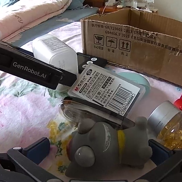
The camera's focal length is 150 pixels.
From the camera's point of view, is the silver cap at (162, 116) or the point at (77, 146) farther away? Answer in a sentence.
From the camera's viewpoint, the farther of the point at (77, 146) and the silver cap at (162, 116) is the silver cap at (162, 116).
Estimate how far from the lens the grey rubber animal toy at (109, 146) is. Answer in a sentence.
From the viewpoint of this photo, the grey rubber animal toy at (109, 146) is 100 millimeters away.
Tell me the distance from the viewpoint to the white bottle at (52, 52). Answer in a sentence.
Along the camera's viewing axis, the white bottle at (52, 52) is 183 millimeters out.
Give me the depth of the point at (2, 134). Answer in a sentence.
The camera sees the point at (2, 134) at a depth of 158 millimeters.
